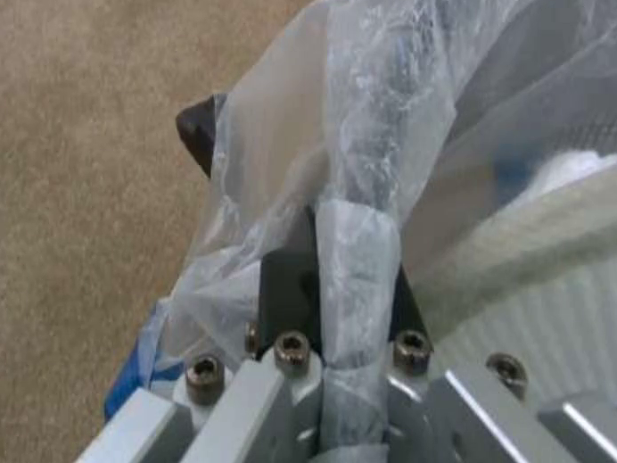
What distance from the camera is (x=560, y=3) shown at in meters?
0.14

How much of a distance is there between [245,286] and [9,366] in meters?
0.27

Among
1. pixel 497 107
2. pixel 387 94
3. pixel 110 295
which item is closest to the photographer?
pixel 387 94

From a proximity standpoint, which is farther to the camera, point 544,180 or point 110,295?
point 110,295

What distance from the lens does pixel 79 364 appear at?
1.049 ft

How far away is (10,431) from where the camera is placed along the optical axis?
283 mm

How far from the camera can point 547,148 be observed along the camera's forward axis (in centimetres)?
17.6

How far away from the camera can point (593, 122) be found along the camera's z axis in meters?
0.17

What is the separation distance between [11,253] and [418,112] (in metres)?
0.36

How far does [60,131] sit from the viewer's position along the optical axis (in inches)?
16.31

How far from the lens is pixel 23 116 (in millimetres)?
409

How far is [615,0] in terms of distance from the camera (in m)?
0.15

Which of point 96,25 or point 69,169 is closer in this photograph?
point 69,169

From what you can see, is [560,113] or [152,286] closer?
[560,113]

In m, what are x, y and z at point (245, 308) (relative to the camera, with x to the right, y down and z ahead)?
(-0.020, 0.018, 0.135)

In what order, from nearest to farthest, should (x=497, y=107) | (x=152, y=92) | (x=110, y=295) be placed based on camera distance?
(x=497, y=107)
(x=110, y=295)
(x=152, y=92)

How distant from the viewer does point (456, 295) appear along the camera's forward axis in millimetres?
157

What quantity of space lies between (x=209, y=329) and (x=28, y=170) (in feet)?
1.11

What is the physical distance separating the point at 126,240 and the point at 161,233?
3.2 centimetres

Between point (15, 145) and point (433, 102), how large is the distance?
41.6 cm

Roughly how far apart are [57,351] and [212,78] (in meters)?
0.30

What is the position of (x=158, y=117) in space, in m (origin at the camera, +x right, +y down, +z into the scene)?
(-0.164, -0.093, 0.466)

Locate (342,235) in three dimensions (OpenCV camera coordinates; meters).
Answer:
(0.008, 0.001, 0.104)
